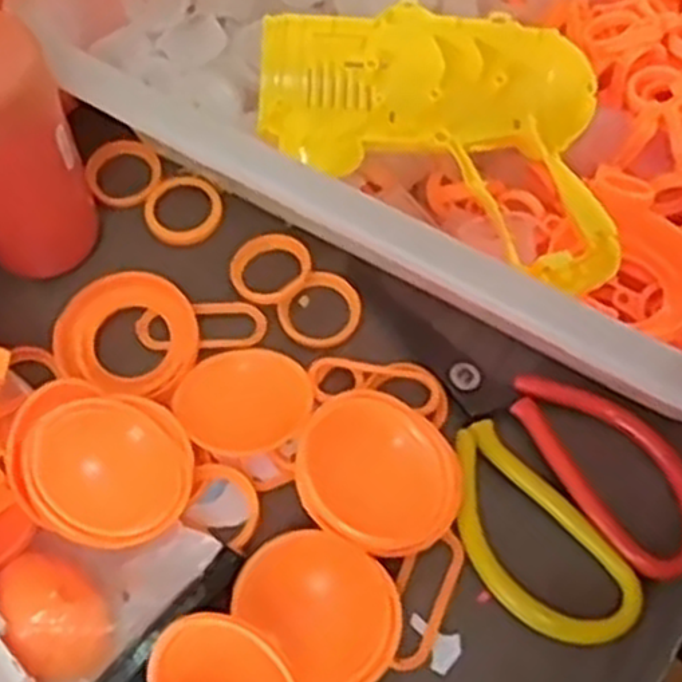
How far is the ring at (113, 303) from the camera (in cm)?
41.3
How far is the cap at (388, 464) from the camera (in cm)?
36.4
